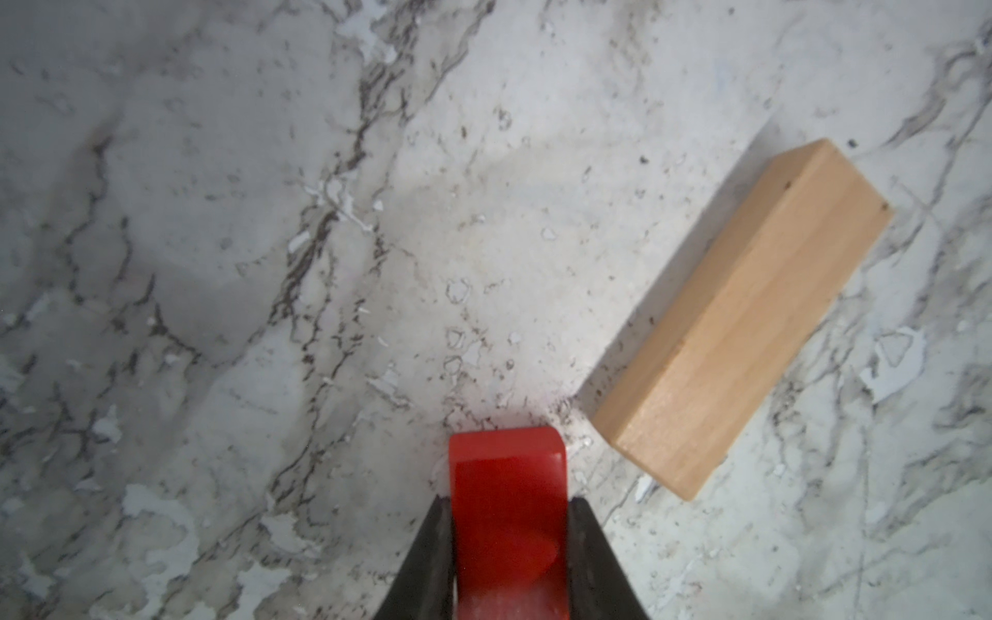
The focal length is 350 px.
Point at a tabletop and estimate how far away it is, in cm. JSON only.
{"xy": [215, 241], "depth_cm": 8.5}
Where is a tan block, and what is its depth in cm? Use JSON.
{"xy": [753, 321], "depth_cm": 8.9}
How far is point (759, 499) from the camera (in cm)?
11.4
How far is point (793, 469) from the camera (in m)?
0.114
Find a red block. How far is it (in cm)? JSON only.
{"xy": [507, 484], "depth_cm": 8.5}
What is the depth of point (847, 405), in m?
0.114
